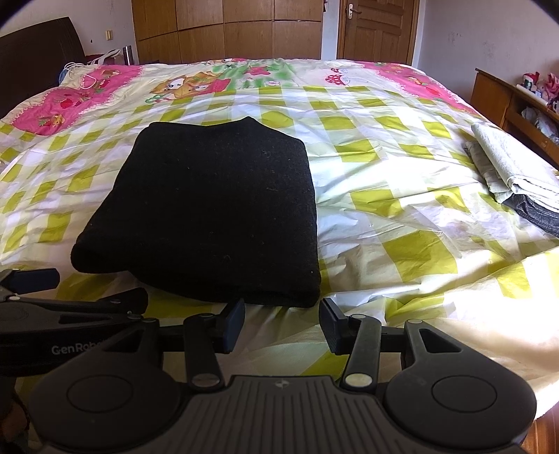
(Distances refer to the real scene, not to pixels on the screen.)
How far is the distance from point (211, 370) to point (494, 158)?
0.475 metres

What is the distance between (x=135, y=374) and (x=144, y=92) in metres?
0.993

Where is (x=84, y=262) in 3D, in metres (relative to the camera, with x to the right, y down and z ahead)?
(-0.163, 0.016, 0.171)

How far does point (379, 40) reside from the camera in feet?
7.099

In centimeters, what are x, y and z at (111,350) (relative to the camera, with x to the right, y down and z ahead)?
(-5.2, 3.3, 6.3)

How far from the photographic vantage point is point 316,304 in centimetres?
19.6

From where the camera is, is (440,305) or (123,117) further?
(123,117)

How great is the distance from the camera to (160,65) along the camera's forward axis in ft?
3.295

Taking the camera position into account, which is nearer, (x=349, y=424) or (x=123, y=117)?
(x=349, y=424)

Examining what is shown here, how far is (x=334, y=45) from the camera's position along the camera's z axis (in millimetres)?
2236

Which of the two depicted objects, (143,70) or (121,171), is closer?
(121,171)

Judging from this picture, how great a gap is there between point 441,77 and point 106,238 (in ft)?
10.200

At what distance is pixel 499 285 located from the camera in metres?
0.167

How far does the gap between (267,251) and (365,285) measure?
80mm

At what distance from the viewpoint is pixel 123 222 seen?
0.188 m

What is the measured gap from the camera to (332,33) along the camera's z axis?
83.26 inches

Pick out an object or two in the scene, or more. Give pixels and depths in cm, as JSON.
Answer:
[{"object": "bed", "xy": [384, 216], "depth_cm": 27.9}, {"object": "black pants", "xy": [209, 209], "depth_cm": 20.9}]

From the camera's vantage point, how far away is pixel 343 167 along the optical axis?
34.3 centimetres
